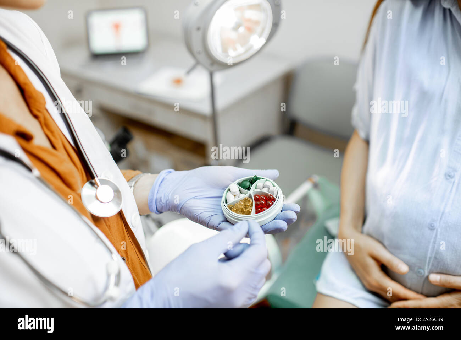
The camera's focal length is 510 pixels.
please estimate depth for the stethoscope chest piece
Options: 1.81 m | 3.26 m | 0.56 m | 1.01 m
0.56 m
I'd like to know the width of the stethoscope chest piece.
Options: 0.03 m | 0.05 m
0.05 m
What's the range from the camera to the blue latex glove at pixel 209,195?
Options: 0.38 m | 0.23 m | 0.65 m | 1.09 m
0.65 m
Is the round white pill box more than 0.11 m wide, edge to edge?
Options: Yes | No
No
